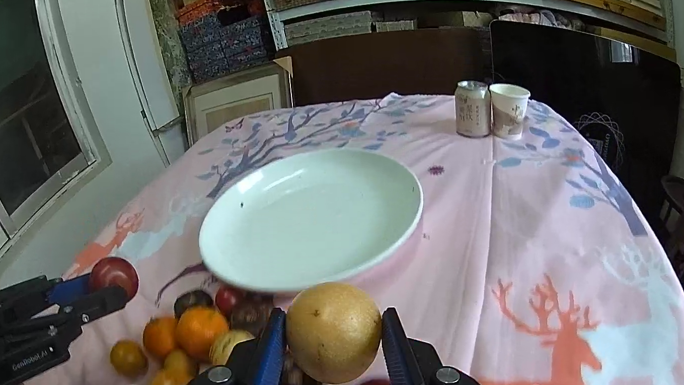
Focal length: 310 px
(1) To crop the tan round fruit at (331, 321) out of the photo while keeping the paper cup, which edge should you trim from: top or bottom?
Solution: bottom
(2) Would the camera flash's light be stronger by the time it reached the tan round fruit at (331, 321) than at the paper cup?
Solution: yes
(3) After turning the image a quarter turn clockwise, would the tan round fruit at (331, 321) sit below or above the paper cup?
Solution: above
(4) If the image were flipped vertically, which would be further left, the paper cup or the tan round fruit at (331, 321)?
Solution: the tan round fruit
